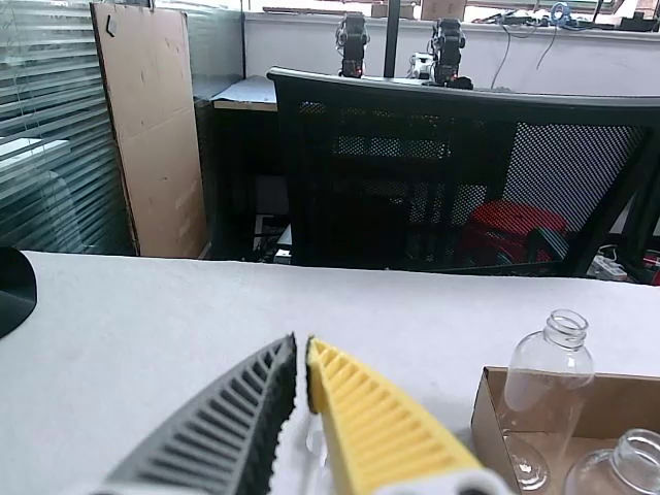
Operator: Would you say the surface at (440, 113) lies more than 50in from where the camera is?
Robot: no
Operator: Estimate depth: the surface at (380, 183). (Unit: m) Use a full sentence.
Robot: Seen from the camera, the surface at (380, 183) lies at a depth of 0.773m.
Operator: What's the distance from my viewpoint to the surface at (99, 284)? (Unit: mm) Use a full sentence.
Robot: The estimated depth of the surface at (99, 284) from the camera is 511mm.
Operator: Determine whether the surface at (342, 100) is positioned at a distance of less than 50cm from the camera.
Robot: no
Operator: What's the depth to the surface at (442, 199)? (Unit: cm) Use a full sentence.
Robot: Measured from the camera, the surface at (442, 199) is 76.9cm away.
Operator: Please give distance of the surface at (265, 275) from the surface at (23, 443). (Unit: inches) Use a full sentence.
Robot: The surface at (23, 443) lies at a distance from the surface at (265, 275) of about 10.5in.
